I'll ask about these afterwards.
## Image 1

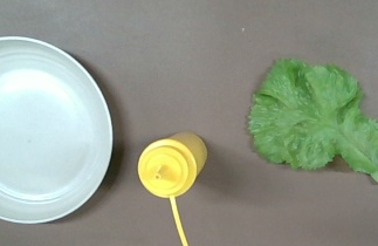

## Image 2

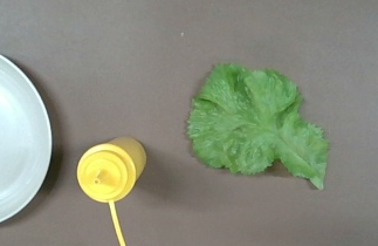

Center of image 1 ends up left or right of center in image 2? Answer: left
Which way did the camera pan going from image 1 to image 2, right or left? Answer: right
